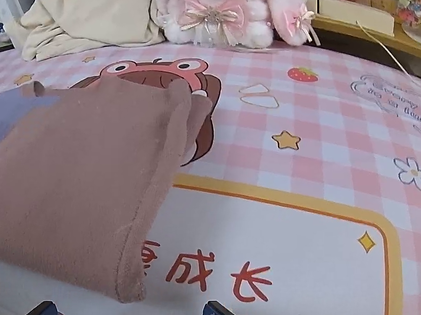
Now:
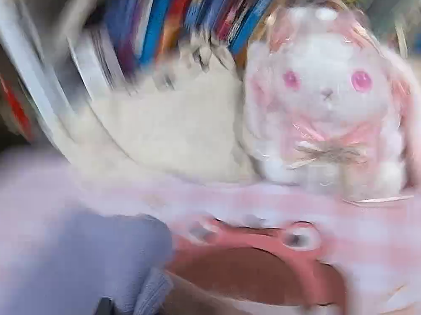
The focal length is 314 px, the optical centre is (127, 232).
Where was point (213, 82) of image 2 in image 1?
out of view
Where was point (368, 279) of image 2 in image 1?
[233, 81]
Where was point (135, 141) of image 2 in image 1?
[74, 24]
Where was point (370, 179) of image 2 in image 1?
[242, 33]
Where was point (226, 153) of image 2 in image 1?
[140, 24]
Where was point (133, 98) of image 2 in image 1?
out of view
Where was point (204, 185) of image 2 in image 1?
[123, 46]
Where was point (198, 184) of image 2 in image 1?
[118, 46]
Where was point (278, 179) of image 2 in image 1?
[176, 40]
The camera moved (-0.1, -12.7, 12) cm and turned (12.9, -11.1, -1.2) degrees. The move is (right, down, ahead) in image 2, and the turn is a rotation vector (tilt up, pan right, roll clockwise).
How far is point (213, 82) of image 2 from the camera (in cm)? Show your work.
In image 1: out of view, so can't triangulate
Depth by eye ≈ 31.9 cm
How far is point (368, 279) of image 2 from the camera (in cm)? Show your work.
In image 1: (233, 81)
Lens distortion: too large to triangulate
Depth by eye ≈ 17.6 cm
